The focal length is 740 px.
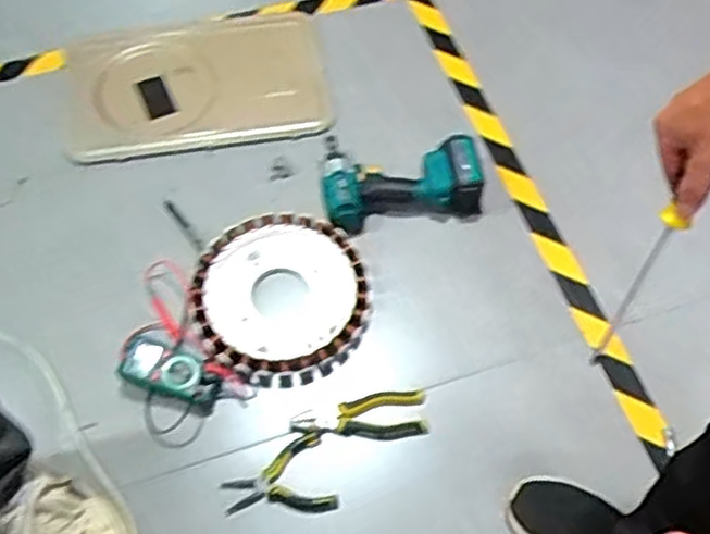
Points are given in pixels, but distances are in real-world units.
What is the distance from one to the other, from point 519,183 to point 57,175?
0.76 metres

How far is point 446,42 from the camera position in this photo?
150.9cm

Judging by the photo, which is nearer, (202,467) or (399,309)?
(202,467)

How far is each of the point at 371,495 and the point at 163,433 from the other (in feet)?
0.97

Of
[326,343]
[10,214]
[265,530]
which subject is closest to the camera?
[265,530]

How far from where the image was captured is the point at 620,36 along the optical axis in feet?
5.54

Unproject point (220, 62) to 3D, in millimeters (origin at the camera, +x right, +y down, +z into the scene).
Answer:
(-244, -371, 1335)

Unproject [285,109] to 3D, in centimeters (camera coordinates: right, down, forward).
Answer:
(-12.5, -28.4, 132.8)

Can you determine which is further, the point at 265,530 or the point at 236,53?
the point at 236,53

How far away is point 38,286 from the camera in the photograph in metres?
1.15

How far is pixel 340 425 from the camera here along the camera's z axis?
1038 mm

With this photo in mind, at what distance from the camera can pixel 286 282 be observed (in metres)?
1.14

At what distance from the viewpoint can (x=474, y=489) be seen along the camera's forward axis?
3.309ft

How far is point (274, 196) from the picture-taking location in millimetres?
1240

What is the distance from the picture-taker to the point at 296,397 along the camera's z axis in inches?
41.78

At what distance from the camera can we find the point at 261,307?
111.8 cm

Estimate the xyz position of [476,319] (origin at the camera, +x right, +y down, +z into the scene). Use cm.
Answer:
(18.7, 8.0, 113.5)

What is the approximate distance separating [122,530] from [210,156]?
0.62m

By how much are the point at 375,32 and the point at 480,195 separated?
0.44m

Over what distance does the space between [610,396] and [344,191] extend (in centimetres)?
50.3

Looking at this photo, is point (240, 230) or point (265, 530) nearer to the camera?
point (265, 530)

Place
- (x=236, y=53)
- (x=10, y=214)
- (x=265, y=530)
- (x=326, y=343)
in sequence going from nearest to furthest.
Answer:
(x=265, y=530) → (x=326, y=343) → (x=10, y=214) → (x=236, y=53)

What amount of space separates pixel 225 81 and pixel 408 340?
58.7cm
